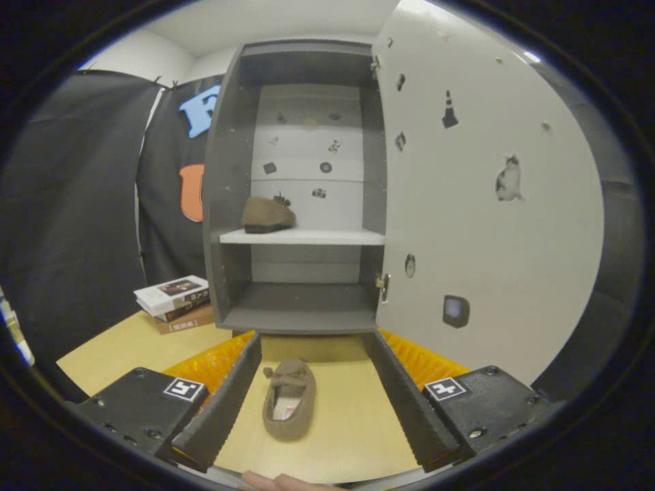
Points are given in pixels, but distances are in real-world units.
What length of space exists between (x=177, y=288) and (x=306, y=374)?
0.537 meters

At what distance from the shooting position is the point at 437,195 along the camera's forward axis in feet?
0.813

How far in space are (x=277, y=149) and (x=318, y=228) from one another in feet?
1.047

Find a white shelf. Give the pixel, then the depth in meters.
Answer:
(302, 236), 0.449 meters

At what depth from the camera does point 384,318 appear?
0.397 meters

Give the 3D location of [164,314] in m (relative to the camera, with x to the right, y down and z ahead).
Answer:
(-0.481, 0.238, 0.489)

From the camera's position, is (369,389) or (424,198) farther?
(369,389)

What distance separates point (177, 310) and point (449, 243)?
2.349 feet

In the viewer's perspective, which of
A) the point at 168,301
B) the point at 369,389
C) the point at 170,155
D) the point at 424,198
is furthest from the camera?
the point at 170,155

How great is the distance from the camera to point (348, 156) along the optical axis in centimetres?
64.5

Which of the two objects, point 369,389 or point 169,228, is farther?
point 169,228

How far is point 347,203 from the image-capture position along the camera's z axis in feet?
2.189

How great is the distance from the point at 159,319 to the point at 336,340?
544mm

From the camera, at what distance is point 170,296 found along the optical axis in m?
0.535

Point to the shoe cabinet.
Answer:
(299, 204)

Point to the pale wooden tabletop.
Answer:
[346,423]

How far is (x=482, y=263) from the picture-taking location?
0.568ft

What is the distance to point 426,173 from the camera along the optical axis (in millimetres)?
265

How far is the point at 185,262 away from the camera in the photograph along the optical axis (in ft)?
2.655

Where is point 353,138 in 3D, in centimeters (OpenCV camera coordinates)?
(9.0, -40.3, 63.7)
